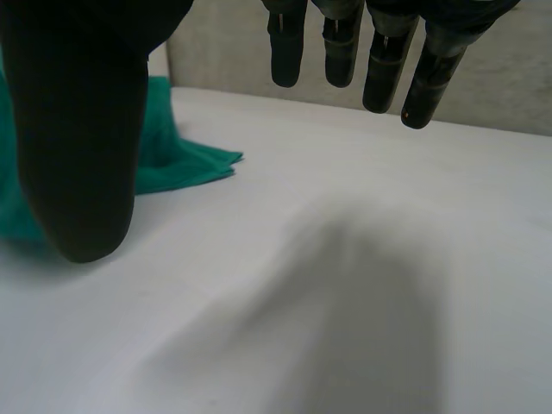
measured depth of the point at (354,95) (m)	0.63
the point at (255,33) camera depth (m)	0.70
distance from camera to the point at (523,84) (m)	0.49
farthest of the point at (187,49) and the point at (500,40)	point at (187,49)
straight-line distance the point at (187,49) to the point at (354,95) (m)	0.43
